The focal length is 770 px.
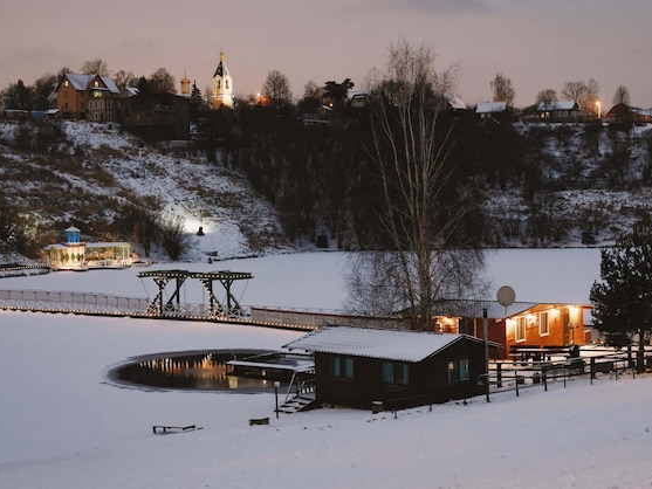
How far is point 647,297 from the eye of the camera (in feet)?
79.2

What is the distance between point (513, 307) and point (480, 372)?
28.8 ft

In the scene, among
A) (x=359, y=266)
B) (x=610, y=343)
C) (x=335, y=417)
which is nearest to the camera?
(x=335, y=417)

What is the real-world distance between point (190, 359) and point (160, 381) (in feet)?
14.8

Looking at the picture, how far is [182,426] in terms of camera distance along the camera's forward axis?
22.0 metres

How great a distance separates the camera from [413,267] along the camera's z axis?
102 ft

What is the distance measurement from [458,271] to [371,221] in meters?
48.6

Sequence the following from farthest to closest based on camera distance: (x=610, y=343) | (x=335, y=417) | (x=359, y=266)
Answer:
(x=359, y=266) > (x=610, y=343) > (x=335, y=417)

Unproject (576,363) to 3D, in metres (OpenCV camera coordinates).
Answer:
(7.83, 3.71, 24.16)

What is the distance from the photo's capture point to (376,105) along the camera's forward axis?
111 feet

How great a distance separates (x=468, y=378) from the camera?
75.9 ft

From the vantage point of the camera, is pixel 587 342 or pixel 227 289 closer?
pixel 587 342

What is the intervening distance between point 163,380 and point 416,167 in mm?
12213

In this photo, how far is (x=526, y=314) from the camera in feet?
101

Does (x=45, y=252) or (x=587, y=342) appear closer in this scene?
(x=587, y=342)

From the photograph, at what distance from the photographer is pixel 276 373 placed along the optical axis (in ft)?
96.4

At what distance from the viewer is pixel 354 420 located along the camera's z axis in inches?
787

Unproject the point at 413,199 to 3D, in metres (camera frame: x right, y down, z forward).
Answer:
(3.37, -1.73, 29.65)

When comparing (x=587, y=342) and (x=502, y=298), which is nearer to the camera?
(x=502, y=298)

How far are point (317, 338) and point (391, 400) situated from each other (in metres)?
3.73

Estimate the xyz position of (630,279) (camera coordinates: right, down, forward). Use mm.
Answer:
(9545, 1083, 24240)

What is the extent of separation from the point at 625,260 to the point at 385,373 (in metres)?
8.77

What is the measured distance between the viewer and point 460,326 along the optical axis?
3078 cm
